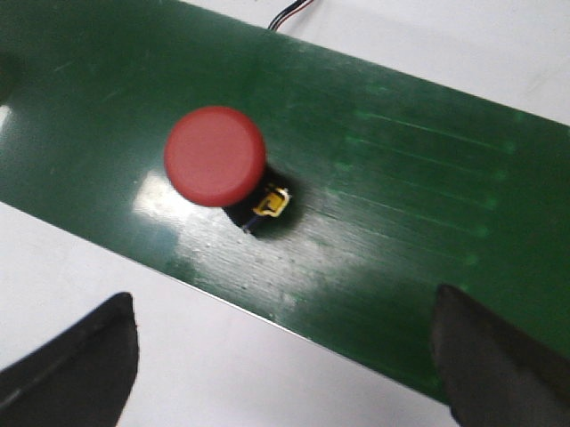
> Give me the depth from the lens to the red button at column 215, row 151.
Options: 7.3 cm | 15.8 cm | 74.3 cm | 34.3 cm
15.8 cm
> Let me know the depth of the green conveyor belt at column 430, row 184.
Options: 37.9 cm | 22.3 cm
22.3 cm
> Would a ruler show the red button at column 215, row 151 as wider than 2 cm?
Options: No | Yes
Yes
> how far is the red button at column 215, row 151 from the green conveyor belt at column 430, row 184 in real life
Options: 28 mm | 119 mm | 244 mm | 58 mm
119 mm
